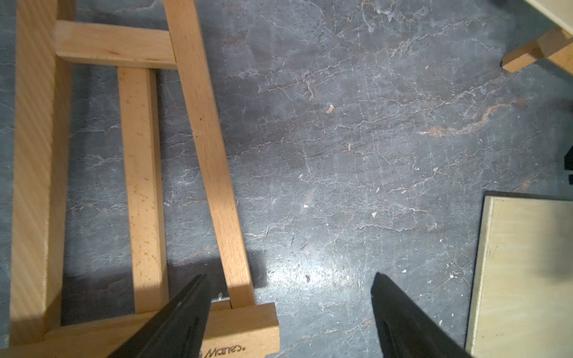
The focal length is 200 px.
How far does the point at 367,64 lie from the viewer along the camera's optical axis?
0.638 ft

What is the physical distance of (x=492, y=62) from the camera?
232 millimetres

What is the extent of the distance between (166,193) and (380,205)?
0.663ft

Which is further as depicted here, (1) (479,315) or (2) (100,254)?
(1) (479,315)

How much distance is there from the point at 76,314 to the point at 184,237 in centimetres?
9.2

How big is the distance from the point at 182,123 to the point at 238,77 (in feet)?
0.190

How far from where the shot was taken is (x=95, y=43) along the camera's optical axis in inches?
4.65

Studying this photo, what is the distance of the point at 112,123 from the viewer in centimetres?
14.9

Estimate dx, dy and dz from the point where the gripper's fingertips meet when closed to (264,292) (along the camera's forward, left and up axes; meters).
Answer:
(0.091, 0.023, -0.054)

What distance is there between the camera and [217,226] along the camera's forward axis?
0.147 m

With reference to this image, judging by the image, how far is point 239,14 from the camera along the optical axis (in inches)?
6.46

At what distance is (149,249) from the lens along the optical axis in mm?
148

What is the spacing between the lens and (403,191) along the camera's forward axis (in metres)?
0.215

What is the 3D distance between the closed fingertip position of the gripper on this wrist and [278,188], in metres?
0.096

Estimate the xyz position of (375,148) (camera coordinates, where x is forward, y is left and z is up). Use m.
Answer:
(0.204, -0.088, 0.024)

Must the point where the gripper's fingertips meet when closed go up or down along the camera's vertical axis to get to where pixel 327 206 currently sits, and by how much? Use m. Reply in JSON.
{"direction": "up", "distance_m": 0.020}

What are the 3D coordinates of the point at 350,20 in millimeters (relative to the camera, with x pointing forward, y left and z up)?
(187, -57, 134)

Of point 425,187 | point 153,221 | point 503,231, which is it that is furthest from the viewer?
point 503,231

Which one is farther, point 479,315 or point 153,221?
point 479,315

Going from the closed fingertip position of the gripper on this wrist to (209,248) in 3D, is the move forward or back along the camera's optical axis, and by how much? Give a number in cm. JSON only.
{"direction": "forward", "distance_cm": 7.7}

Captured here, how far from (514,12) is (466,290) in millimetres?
318

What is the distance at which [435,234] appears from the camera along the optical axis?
230 millimetres

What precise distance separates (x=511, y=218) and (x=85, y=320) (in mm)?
446

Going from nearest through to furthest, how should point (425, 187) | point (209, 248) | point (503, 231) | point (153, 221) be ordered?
1. point (153, 221)
2. point (209, 248)
3. point (425, 187)
4. point (503, 231)

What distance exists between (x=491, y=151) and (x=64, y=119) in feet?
1.333

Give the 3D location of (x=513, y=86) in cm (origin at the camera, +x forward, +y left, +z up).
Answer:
(24.4, -27.4, 9.9)
